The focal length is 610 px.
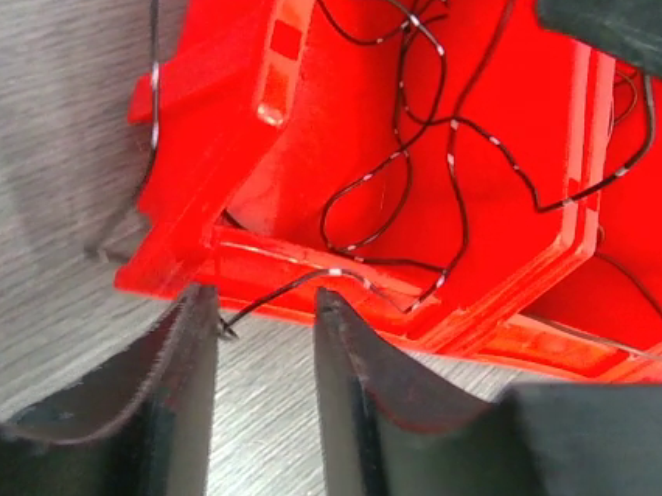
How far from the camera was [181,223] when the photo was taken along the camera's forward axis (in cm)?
13.9

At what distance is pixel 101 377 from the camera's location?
0.088 m

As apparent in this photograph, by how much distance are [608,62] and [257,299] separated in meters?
0.138

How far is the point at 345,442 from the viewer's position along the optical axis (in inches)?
3.28

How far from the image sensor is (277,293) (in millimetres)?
171

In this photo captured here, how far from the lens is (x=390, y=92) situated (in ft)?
0.816

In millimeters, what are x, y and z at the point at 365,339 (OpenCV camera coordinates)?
(6, 16, 109)

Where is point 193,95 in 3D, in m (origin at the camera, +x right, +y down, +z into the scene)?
(-0.033, -0.037, 0.145)

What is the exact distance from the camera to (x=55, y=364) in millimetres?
166

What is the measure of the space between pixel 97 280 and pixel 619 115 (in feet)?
0.864

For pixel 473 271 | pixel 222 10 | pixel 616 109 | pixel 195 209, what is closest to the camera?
pixel 195 209

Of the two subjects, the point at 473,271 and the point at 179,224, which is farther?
the point at 473,271

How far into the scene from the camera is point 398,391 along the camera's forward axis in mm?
86

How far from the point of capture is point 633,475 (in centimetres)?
3.4

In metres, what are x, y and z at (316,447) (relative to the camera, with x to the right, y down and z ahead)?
(-0.006, 0.073, 0.227)

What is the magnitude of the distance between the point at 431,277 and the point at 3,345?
137 mm

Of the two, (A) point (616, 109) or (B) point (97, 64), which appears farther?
(A) point (616, 109)

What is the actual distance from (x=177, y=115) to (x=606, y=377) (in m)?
0.229

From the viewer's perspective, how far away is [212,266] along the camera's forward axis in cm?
15.4

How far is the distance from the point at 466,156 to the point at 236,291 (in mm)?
103

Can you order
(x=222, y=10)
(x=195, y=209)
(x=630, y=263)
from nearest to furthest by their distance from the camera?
(x=195, y=209)
(x=222, y=10)
(x=630, y=263)

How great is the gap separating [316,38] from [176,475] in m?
0.183
